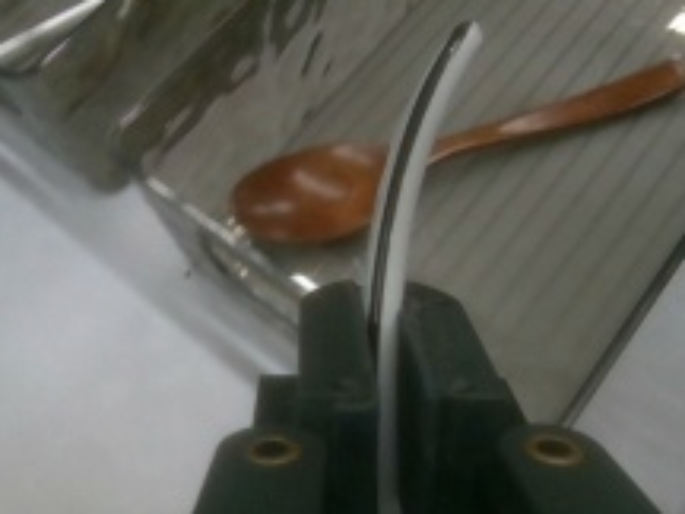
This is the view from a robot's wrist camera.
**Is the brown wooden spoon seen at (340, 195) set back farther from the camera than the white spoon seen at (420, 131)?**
Yes.

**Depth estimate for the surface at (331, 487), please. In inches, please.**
Approximately 2.8 inches.

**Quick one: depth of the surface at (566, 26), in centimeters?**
Approximately 30.2 centimeters.

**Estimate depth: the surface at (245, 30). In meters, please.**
Approximately 0.234 meters.

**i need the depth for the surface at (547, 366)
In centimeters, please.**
Approximately 23.8 centimeters.

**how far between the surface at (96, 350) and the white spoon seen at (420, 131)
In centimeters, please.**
Approximately 19.1 centimeters.

